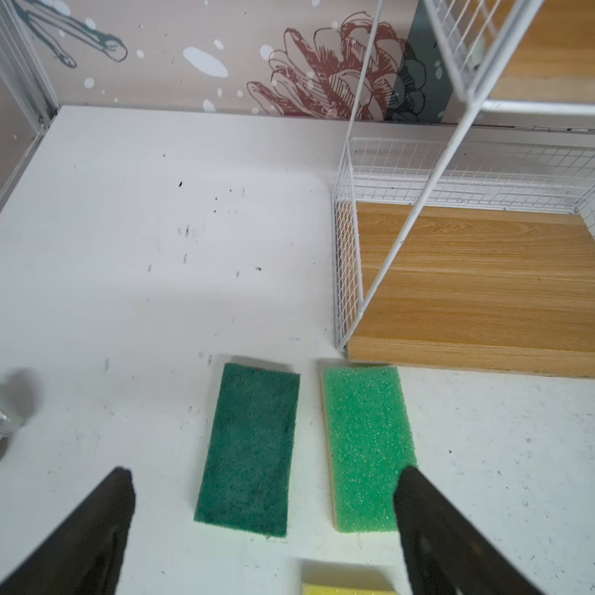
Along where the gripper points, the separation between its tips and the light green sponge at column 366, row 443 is 12.8 cm.
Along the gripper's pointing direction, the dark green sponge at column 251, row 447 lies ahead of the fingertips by 12.5 cm.
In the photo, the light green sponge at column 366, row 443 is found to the right of the gripper.
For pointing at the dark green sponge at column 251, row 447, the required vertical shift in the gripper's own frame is down.
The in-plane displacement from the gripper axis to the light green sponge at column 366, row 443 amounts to 8.7 cm to the right and 13.7 cm down.
